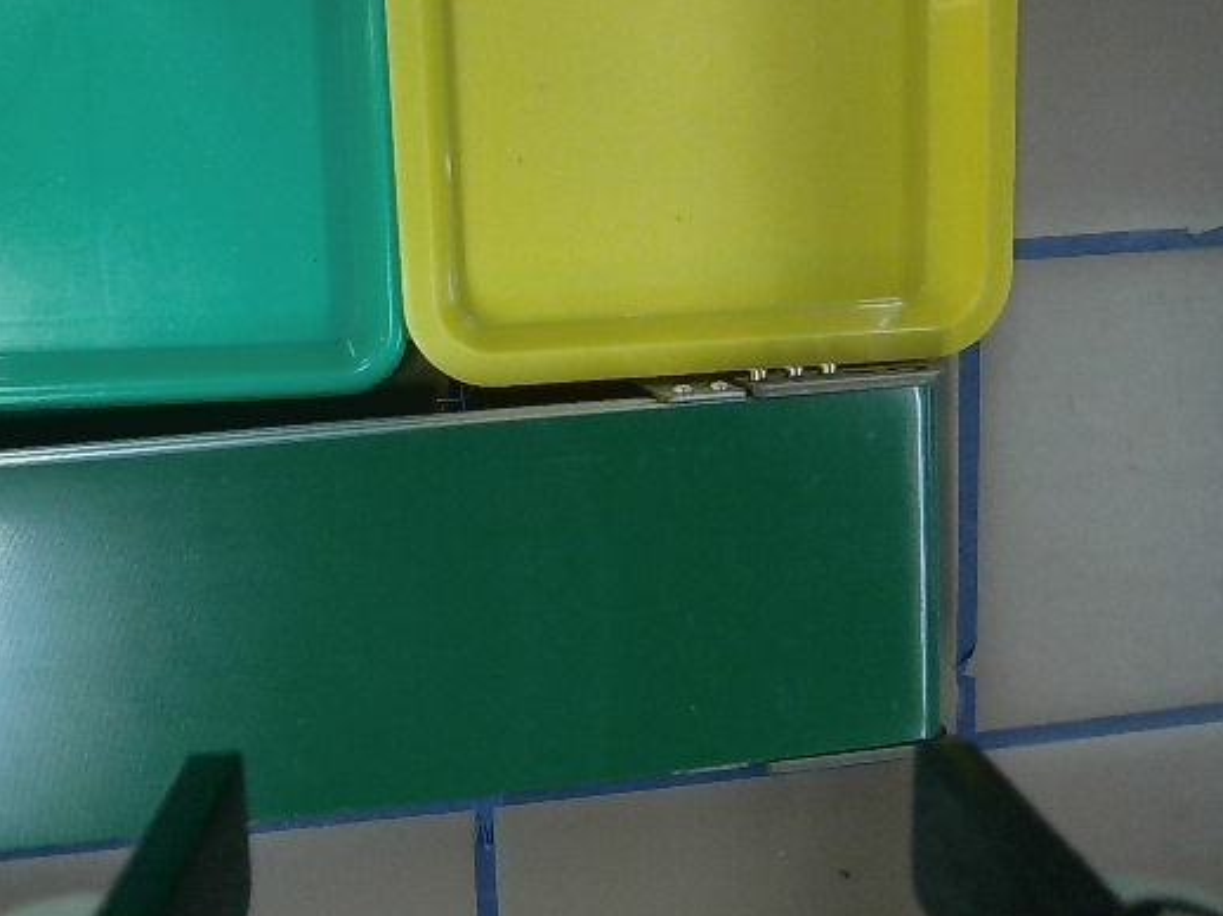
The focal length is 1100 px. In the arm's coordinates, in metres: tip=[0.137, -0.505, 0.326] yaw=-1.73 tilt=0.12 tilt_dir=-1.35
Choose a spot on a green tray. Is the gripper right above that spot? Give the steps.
Green tray: at (64, 50)
Going straight down, the gripper lands at: (451, 484)
Gap right in the picture ≈ -0.149 m
Gap up in the picture ≈ 0.173 m
Picture right, in the arm's axes = (cos(yaw), sin(yaw)) = (cos(-1.73), sin(-1.73)) = (-0.159, -0.987)
Picture up, in the arm's axes = (-sin(yaw), cos(yaw)) = (0.987, -0.159)
Move = gap right * picture right + gap up * picture up = -0.149 * (-0.159, -0.987) + 0.173 * (0.987, -0.159) = (0.194, 0.120) m
New position = tip + move = (0.137, -0.505) + (0.194, 0.120) = (0.331, -0.385) m
Length of the move = sqrt(0.194^2 + 0.120^2) = 0.228 m
Lined up (within 0.02 m)? 0.228 >= 0.02, so no
